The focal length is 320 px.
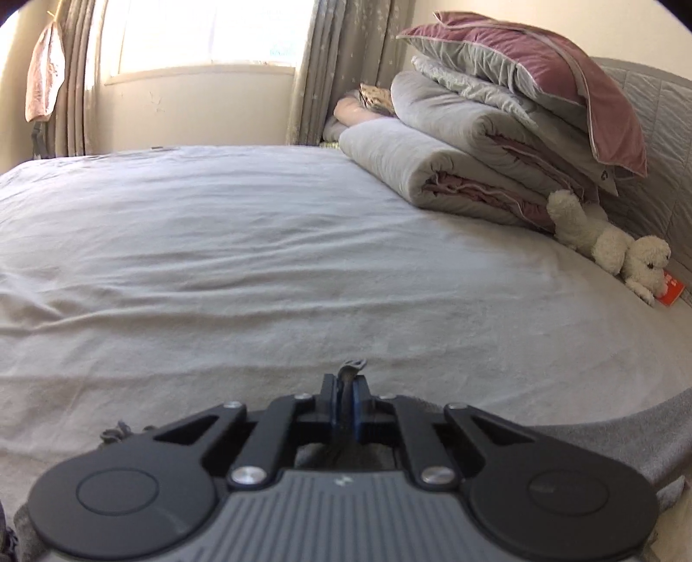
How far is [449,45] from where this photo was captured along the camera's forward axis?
1.913 ft

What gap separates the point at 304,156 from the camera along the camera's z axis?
37.41 inches

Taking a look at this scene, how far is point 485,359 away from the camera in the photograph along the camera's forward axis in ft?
0.777

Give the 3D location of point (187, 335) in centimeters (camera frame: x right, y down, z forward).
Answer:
(-11.0, 2.1, 21.1)

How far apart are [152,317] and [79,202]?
18.41 inches

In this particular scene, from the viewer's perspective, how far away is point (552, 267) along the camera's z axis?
43.1cm

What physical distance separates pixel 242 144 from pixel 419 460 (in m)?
2.335

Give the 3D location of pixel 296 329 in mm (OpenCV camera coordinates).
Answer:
(-35, 18, 236)

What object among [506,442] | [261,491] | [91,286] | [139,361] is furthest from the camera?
[91,286]

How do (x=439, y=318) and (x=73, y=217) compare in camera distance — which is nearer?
(x=439, y=318)

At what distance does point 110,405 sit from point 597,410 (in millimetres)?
349

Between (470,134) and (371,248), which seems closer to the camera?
(371,248)

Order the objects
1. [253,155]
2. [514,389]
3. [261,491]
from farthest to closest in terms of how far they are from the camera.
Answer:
[253,155]
[514,389]
[261,491]

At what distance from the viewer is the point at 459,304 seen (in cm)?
30.0

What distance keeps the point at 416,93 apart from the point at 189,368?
0.893 m

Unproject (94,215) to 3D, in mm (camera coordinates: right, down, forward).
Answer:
(-393, -141, 383)

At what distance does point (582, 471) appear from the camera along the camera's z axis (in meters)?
0.051

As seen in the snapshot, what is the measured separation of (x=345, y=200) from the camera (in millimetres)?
555

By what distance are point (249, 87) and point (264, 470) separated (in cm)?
236.1

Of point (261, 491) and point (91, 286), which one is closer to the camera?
point (261, 491)

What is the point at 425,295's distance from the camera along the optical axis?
30.5cm

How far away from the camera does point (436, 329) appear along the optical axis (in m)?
0.261

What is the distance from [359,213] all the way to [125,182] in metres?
0.517
